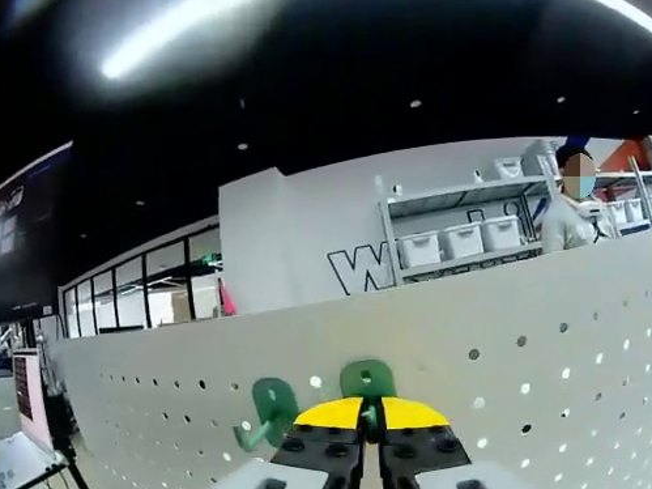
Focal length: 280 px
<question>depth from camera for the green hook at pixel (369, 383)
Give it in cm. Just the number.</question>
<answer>11.5</answer>
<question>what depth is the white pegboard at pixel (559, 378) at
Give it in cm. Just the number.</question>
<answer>9.0</answer>
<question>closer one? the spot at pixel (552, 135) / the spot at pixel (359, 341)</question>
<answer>spot at pixel (359, 341)</answer>
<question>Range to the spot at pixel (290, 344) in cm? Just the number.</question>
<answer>13.0</answer>
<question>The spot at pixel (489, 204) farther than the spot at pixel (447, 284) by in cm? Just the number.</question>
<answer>234.4</answer>
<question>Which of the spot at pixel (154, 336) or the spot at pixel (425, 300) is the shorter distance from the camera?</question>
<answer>spot at pixel (425, 300)</answer>
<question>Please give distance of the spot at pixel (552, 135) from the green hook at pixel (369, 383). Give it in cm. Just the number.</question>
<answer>382.7</answer>
